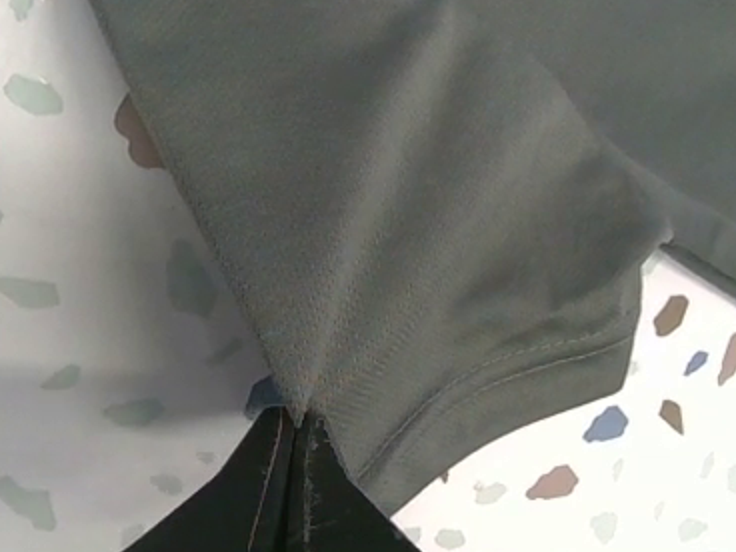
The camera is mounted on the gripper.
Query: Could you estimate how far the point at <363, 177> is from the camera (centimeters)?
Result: 17.2 cm
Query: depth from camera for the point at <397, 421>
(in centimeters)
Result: 19.4 cm
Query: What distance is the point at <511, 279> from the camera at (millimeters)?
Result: 208 mm
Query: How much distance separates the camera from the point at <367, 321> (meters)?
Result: 0.173 m
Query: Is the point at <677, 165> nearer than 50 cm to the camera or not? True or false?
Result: True
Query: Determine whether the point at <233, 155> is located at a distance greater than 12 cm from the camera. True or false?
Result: True
